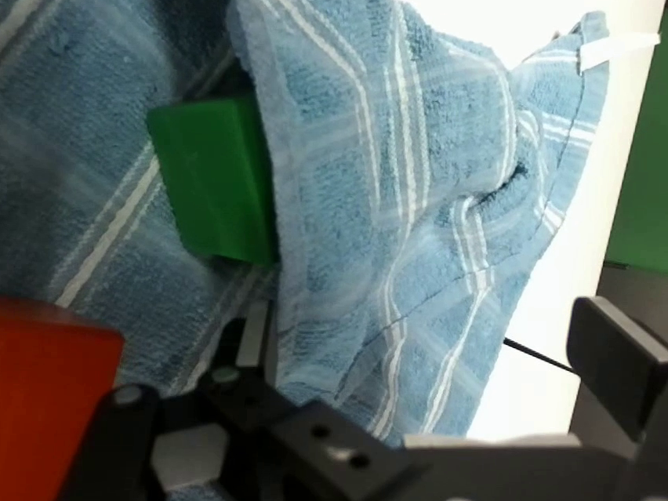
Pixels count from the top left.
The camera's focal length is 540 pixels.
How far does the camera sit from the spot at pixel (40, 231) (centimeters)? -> 15.7cm.
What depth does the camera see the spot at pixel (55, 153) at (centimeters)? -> 15.6cm.
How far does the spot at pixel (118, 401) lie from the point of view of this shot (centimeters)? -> 10.5cm.
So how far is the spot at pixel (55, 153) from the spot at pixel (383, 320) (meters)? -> 0.172m.
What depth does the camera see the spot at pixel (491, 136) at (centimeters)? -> 23.3cm.
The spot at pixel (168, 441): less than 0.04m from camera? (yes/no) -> No.
